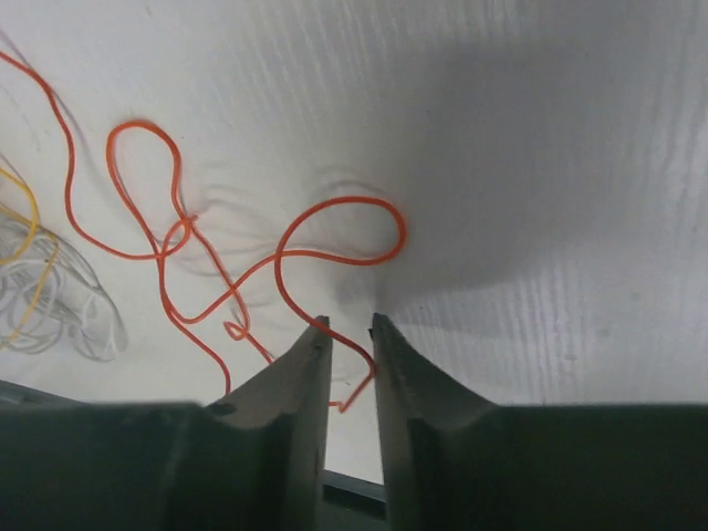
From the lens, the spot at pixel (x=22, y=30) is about 141 millimetres away.
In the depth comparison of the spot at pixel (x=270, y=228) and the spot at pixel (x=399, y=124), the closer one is the spot at pixel (x=399, y=124).
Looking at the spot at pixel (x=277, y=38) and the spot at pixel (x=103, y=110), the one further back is the spot at pixel (x=103, y=110).
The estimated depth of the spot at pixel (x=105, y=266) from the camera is 211 millimetres.
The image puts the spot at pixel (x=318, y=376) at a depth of 91 millimetres.
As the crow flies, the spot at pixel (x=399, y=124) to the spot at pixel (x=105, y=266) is 172 millimetres.
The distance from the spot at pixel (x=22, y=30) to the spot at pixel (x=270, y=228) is 103 millimetres.
